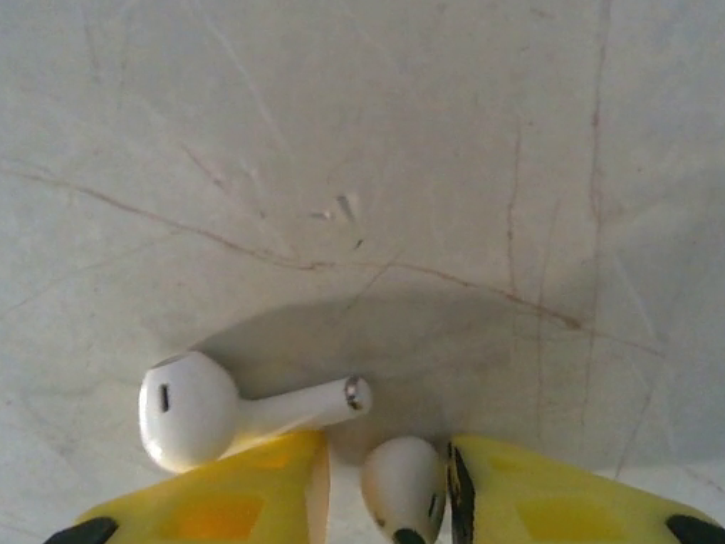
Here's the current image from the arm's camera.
distance from camera to point 433,493:
8.4 cm.
deeper object, point 147,393 vs point 251,91:
Point 147,393.
point 510,54 distance from lens:
5.7 cm.
depth to point 667,70:
5.6 cm.
depth of point 194,521:
7.2 cm.
camera range to point 252,252:
7.4 cm.
